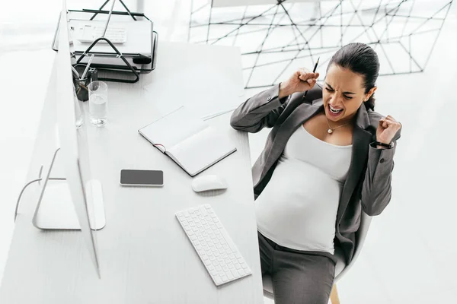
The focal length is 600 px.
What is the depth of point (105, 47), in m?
2.14
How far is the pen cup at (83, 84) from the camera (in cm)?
201.6
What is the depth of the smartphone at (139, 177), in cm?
184.3
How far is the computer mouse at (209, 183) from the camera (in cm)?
184.3
